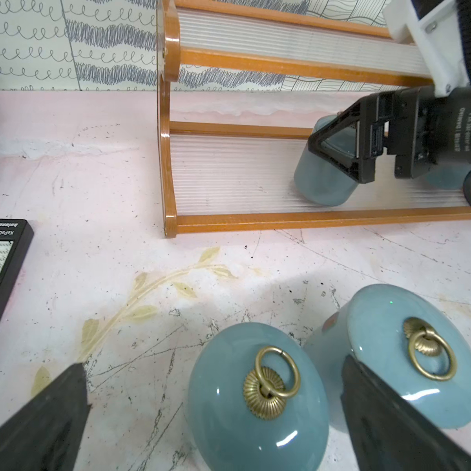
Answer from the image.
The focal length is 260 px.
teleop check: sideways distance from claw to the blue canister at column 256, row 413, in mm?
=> Right by 19 mm.
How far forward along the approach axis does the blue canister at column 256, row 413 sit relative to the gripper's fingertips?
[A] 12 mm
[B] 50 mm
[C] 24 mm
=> [A] 12 mm
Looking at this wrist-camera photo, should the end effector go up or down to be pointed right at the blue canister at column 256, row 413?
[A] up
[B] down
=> [B] down
